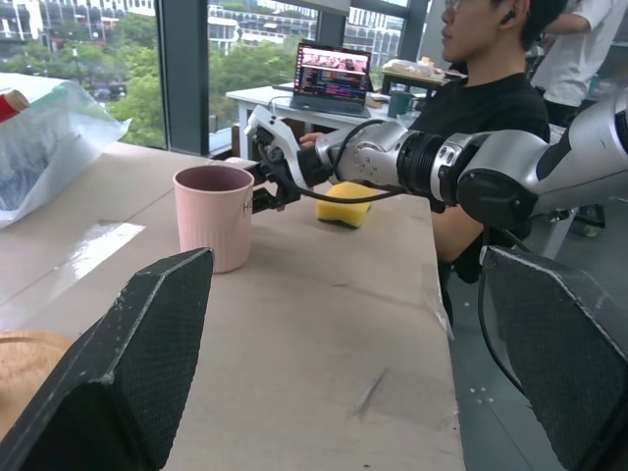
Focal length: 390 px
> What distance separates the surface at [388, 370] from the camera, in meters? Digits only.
0.311
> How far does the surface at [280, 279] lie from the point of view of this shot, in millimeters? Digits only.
398
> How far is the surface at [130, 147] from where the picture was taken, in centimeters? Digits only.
66.6
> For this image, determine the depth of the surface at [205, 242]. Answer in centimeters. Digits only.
38.1
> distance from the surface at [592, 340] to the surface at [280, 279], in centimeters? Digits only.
34.4
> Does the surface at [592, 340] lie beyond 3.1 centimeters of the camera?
Yes.
